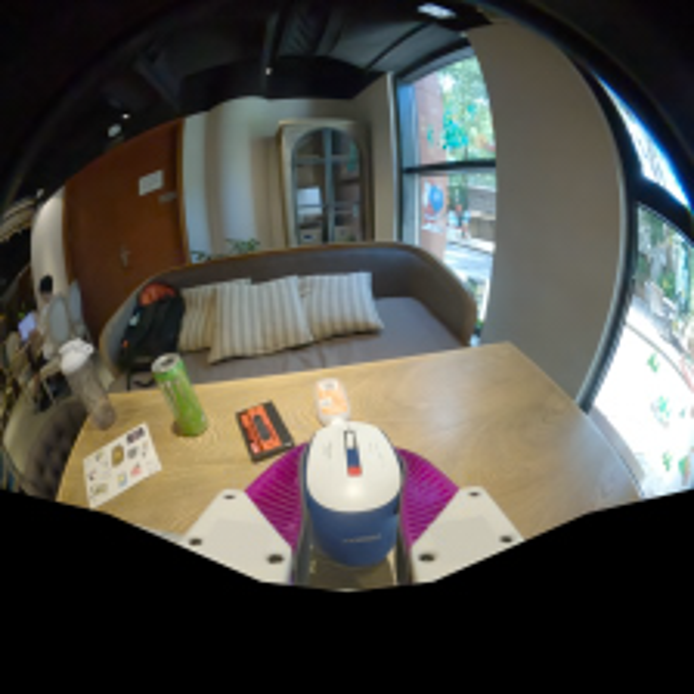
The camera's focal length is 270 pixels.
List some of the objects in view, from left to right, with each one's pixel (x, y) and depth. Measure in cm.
black backpack: [153, 329], 108.6 cm
green drink can: [171, 376], 36.6 cm
striped pillow: [196, 329], 117.4 cm
striped pillow: [252, 320], 114.6 cm
orange and black cassette: [264, 435], 42.2 cm
glass door cabinet: [323, 162], 204.4 cm
striped pillow: [336, 305], 119.8 cm
gray sofa: [422, 305], 132.0 cm

